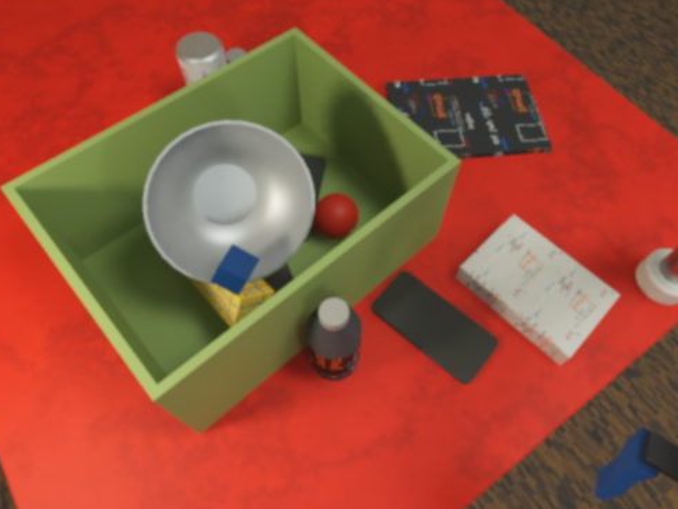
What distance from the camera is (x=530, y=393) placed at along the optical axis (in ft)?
2.049

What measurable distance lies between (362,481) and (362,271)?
235 millimetres

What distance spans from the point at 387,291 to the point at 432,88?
38.3cm

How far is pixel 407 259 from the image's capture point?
707 millimetres

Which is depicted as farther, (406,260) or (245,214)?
(406,260)

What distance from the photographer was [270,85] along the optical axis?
720mm

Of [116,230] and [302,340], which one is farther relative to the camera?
[116,230]

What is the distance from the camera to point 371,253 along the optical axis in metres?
0.586

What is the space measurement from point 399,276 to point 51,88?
2.144ft

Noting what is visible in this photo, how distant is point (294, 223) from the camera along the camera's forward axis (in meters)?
0.608

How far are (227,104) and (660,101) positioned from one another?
1.640 meters

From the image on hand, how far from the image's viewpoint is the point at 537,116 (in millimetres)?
826

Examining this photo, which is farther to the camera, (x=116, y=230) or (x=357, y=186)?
(x=357, y=186)

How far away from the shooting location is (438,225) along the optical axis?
0.699m

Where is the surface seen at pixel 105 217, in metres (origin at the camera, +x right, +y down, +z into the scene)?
(-0.302, -0.048, 0.683)

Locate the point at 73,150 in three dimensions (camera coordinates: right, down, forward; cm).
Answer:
(-29.5, -11.6, 58.7)

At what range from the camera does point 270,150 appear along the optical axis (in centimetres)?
58.2
